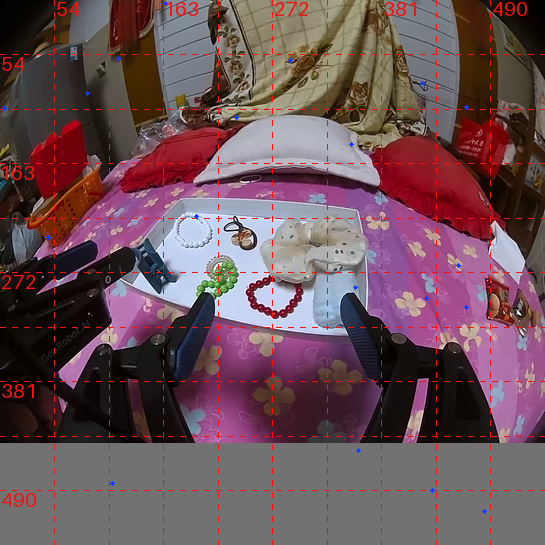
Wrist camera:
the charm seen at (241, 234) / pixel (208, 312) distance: 23.6 cm.
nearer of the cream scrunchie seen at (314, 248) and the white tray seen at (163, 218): The cream scrunchie.
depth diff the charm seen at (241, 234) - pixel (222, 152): -13.9 cm.
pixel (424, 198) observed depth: 36.0 cm.
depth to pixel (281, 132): 44.7 cm.
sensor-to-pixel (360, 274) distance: 25.0 cm.
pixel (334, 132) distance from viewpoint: 45.2 cm.
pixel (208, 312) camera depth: 10.6 cm.
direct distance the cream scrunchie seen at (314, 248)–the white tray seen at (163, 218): 28.1 cm.
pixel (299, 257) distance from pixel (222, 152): 37.0 cm.
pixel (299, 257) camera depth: 24.0 cm.
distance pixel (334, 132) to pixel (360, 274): 37.2 cm.
